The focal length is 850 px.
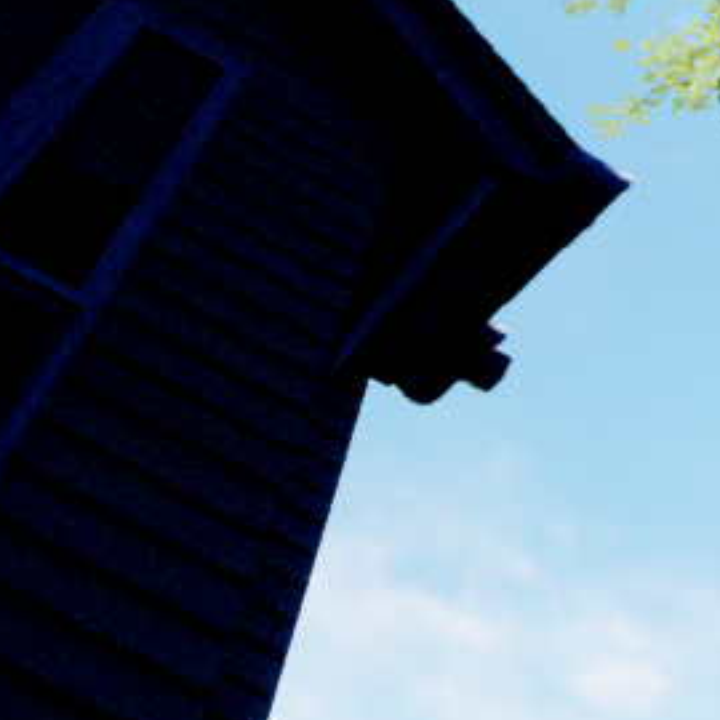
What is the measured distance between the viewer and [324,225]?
356 cm

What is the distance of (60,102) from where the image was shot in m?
3.22

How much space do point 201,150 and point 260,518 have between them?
1600mm

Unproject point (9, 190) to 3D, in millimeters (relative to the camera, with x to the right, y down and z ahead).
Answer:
(-4675, -2266, 10618)

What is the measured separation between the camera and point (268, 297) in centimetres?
320

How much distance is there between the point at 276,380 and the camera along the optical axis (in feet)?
9.91

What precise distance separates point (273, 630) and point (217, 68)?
2.54 meters

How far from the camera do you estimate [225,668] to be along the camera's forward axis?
3.59 meters

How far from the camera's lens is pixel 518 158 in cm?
351

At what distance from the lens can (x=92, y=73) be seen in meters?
3.39

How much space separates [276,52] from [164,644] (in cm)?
286

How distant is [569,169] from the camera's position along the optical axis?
11.3ft

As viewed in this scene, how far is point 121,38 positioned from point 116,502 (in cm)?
218

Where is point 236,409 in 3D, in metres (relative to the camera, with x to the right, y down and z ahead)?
(-0.43, 0.16, 2.87)

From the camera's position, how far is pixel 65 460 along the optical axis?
8.15ft

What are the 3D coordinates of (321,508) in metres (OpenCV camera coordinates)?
(-0.22, 0.70, 4.22)

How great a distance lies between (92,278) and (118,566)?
3.32 ft
